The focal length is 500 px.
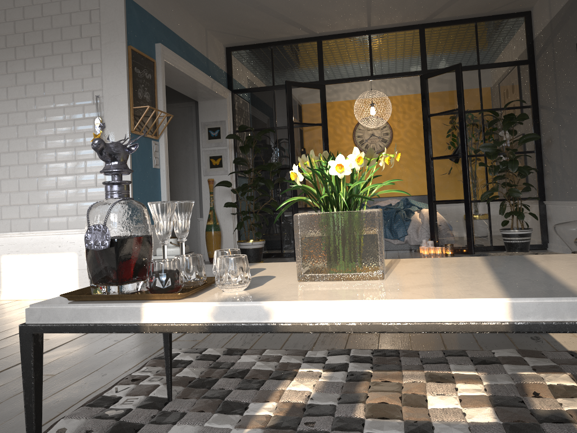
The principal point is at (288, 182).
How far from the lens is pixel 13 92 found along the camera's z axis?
4.51m

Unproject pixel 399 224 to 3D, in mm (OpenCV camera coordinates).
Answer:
(1541, 577, 6905)

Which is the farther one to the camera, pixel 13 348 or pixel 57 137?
pixel 57 137

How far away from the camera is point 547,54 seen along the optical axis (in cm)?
577

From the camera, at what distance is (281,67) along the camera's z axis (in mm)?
6924

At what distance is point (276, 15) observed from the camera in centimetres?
601

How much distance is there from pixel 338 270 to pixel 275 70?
5982 mm

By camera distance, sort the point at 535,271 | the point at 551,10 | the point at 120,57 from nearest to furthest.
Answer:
1. the point at 535,271
2. the point at 120,57
3. the point at 551,10

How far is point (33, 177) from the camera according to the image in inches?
175

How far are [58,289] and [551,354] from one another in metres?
3.87

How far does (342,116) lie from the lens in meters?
9.40

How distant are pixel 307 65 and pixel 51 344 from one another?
16.5 ft

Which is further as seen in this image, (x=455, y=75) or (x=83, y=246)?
(x=455, y=75)

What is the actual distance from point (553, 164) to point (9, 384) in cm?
573

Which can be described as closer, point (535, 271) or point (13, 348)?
point (535, 271)

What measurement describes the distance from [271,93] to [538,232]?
3.90 m

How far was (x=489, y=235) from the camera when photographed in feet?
20.7

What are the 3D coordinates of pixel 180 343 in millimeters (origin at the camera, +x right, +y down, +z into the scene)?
(-577, 862, 2666)

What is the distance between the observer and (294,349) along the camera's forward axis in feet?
8.05

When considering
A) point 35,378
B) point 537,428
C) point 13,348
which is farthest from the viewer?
point 13,348

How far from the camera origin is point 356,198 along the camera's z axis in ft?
4.19

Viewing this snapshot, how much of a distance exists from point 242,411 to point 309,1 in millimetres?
4883

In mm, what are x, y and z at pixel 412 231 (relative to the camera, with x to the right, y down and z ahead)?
(1692, 670, 6820)
